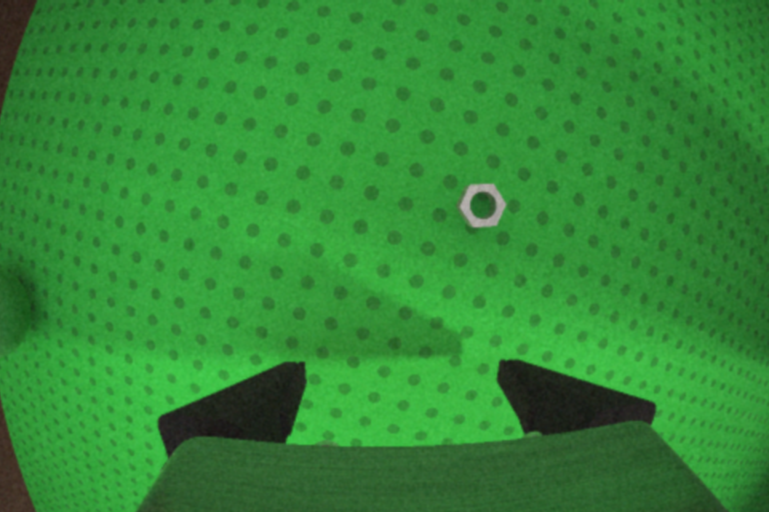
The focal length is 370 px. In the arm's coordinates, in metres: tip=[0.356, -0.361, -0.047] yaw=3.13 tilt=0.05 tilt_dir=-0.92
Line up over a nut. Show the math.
Nut: pixel (493, 208)
Spot straight below the gripper: (401, 354)
Error right in the image ≈ 0.027 m
Error up in the image ≈ 0.050 m
Image right, in the arm's axes = (cos(yaw), sin(yaw)) = (cos(3.13), sin(3.13)) = (-1.000, 0.012)
Image up, in the arm's axes = (-sin(yaw), cos(yaw)) = (-0.012, -1.000)
Move = error right × image right + error up × image up = 0.027 × (-1.000, 0.012) + 0.050 × (-0.012, -1.000) = (-0.028, -0.050) m
Target = tip + move = (0.356, -0.361) + (-0.028, -0.050) = (0.328, -0.411) m
Distance to move = √((-0.028)² + (-0.050)²) = 0.057 m
Lined up before the move (within 0.02 m)? 0.057 ≥ 0.02, so no
